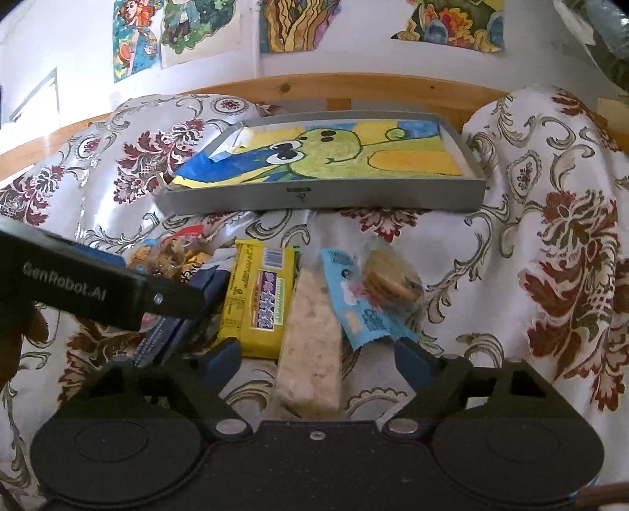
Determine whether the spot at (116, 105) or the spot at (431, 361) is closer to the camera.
spot at (431, 361)
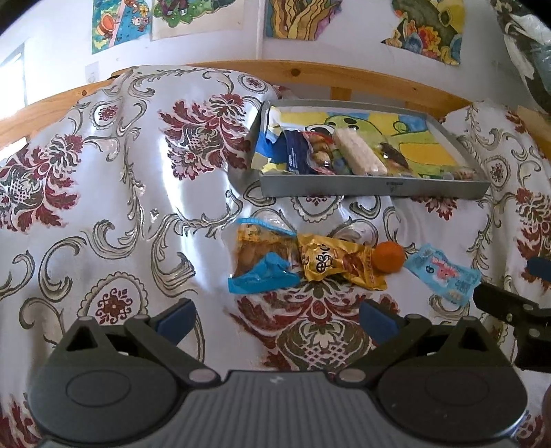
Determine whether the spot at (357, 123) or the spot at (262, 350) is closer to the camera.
spot at (262, 350)
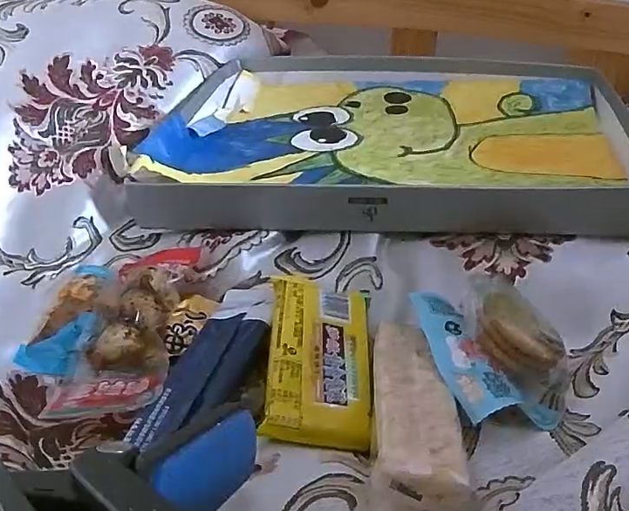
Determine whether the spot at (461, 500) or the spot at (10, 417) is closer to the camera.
spot at (461, 500)
